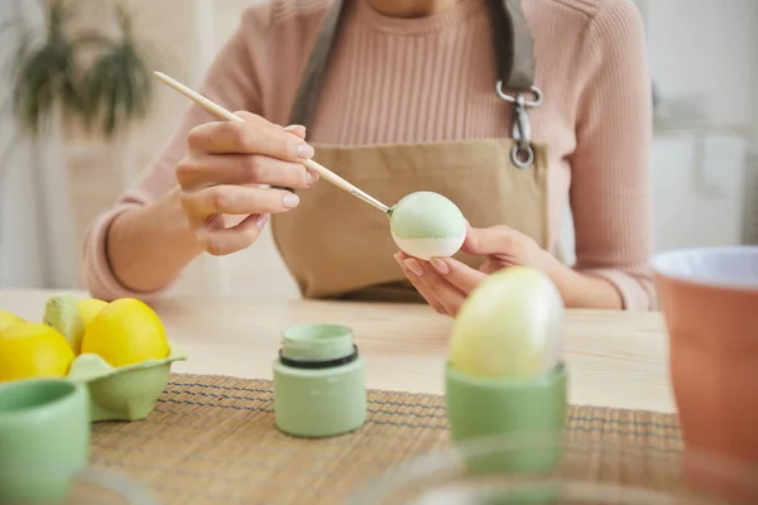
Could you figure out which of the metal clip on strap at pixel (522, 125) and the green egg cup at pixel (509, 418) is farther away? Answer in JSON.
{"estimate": "metal clip on strap"}
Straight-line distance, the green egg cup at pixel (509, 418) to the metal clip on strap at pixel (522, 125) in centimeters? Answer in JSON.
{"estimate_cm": 48.3}
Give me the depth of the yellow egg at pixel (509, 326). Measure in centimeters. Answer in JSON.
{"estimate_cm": 43.4}
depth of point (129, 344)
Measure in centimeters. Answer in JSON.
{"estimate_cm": 52.6}
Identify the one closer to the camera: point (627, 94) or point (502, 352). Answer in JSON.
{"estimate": "point (502, 352)"}
